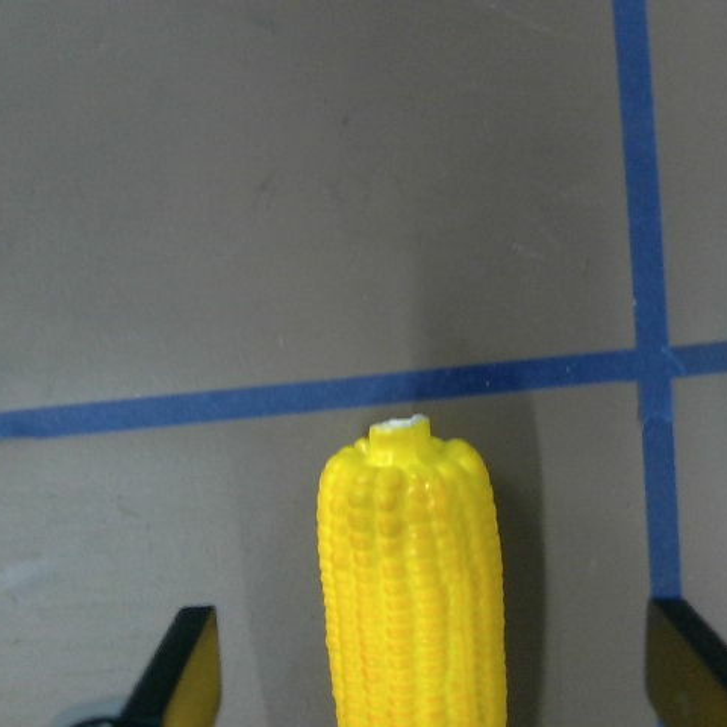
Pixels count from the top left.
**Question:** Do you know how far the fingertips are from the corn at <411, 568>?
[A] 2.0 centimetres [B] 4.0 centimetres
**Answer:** [A]

